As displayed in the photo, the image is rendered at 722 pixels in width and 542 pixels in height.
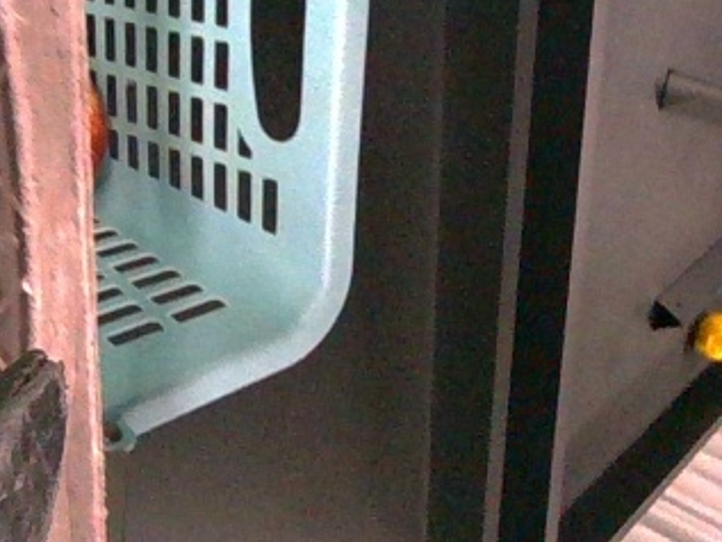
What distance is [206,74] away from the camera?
1.308ft

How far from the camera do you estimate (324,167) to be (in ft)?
1.22

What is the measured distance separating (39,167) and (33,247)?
0.044 feet

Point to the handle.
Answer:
(720,103)

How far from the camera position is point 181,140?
420mm

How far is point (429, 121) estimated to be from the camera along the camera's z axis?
72.2 cm

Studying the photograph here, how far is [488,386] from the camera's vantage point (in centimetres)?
81.2

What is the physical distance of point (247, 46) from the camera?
379mm

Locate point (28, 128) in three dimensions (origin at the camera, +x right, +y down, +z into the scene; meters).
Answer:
(-0.052, -0.023, 0.141)

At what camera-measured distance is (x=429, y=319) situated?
0.81 metres

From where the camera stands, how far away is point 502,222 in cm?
73.9

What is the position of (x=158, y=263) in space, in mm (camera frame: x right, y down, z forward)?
(-94, -4, 423)
